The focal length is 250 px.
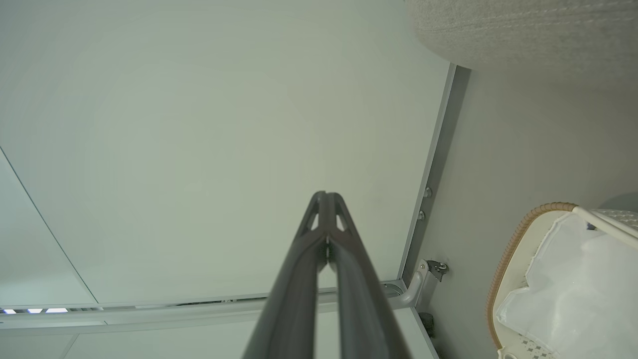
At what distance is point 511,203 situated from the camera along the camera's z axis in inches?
21.21

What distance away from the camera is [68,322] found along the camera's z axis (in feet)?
2.491

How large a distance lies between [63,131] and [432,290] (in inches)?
47.04

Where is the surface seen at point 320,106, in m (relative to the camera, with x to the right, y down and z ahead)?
(0.005, -0.187, 0.630)

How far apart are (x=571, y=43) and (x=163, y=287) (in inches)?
44.08

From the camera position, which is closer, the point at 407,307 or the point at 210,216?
the point at 210,216

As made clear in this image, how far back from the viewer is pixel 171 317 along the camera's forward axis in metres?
0.806

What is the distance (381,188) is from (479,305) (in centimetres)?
40.8

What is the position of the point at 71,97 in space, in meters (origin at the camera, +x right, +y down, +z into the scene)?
(-0.576, -0.190, 0.544)

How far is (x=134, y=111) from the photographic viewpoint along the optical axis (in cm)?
57.8

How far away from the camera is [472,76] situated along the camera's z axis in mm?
640

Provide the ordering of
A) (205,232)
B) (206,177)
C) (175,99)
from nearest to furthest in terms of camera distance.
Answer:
(175,99) → (206,177) → (205,232)

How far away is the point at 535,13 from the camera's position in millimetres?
155

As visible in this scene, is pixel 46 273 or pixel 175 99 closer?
pixel 175 99

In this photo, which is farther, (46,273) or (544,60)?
(46,273)

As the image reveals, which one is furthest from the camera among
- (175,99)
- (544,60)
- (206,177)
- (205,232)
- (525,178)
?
(205,232)

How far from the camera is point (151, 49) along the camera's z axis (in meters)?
0.528

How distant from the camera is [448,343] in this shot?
2.563 feet

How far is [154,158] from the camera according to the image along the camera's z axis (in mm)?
636

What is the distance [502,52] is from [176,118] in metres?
0.646

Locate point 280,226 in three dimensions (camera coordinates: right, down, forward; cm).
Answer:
(-12.2, 15.4, 79.3)

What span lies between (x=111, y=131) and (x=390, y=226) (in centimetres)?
85.2
